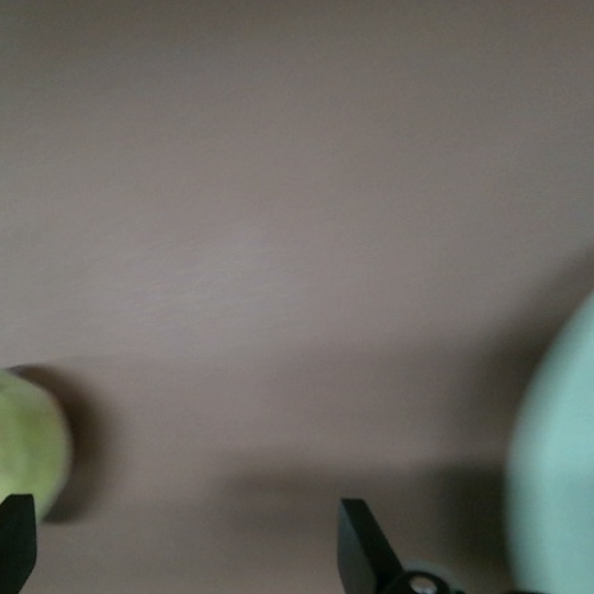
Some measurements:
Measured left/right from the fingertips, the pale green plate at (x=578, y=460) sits 13 cm right.
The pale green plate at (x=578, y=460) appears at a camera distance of 18 cm.
